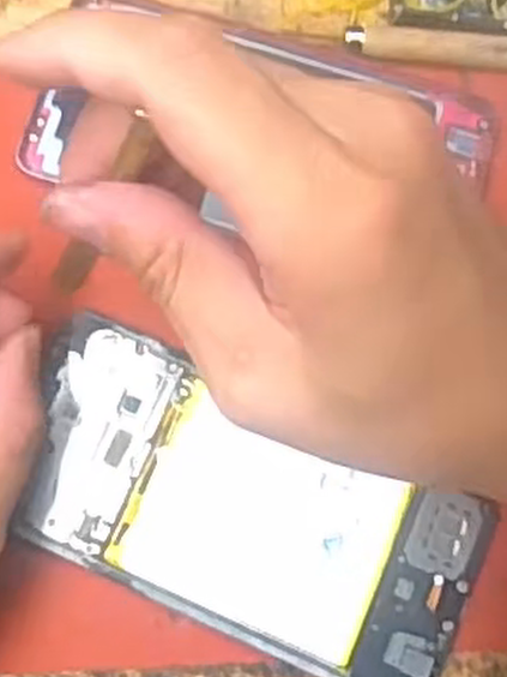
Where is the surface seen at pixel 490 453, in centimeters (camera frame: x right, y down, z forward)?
(5.2, 2.4, 21.0)

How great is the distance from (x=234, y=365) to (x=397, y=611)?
0.129 m

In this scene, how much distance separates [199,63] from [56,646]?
0.205 m

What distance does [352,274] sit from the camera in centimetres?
17.8

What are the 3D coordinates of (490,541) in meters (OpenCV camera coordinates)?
(0.075, 0.063, 0.306)

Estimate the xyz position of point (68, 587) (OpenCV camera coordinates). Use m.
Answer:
(-0.057, 0.076, 0.301)

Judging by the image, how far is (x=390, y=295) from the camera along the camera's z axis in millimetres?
181

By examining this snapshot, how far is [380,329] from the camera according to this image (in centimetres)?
18.5

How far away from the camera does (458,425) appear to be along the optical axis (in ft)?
0.665

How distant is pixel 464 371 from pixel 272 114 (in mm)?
68

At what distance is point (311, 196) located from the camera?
171 mm

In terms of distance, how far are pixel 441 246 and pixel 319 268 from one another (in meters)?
0.026

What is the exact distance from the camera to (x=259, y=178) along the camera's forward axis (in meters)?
0.172

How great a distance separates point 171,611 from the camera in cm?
30.0

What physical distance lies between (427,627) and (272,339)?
13.9cm

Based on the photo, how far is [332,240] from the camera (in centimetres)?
17.4

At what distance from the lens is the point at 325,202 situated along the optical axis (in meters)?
0.172

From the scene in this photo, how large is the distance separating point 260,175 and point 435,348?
5.2 centimetres
